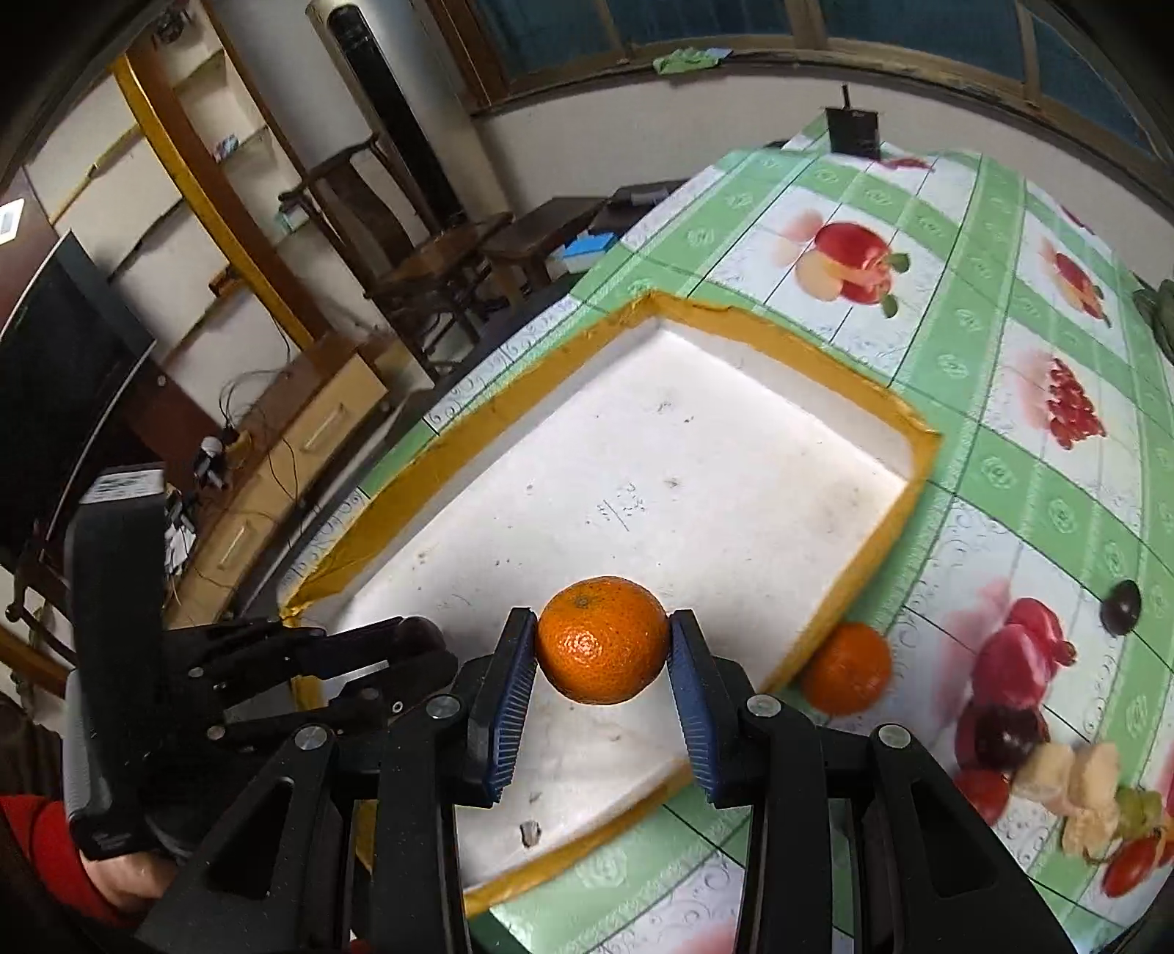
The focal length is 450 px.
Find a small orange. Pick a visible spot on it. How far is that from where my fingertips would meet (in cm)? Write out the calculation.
Where the fingertips would meet: at (602, 629), depth ~ 12.9 cm
Small orange: at (601, 647), depth ~ 10.3 cm
Ahead = object depth - fingertip depth = 10.3 - 12.9 = -2.6 cm
Right of the fingertips ~ -0.1 cm
Down from the fingertips ~ -0.3 cm
Distance = sqrt(ahead**2 + right**2 + down**2) = sqrt((-2.6)**2 + (-0.1)**2 + (-0.3)**2) = 2.6 cm
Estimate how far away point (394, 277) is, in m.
1.285
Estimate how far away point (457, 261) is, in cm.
119.4
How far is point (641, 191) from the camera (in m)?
1.065
